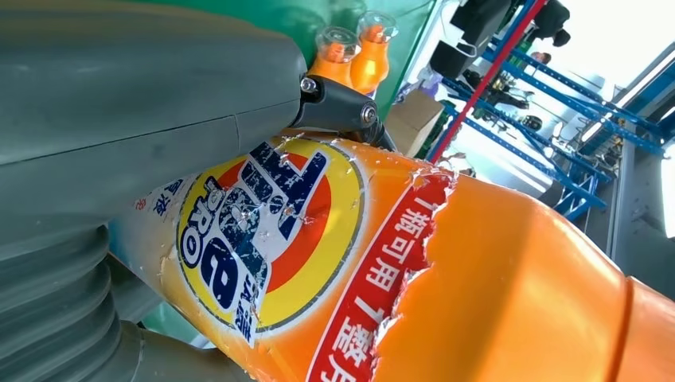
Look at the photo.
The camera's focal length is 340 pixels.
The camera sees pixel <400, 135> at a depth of 1020 mm.
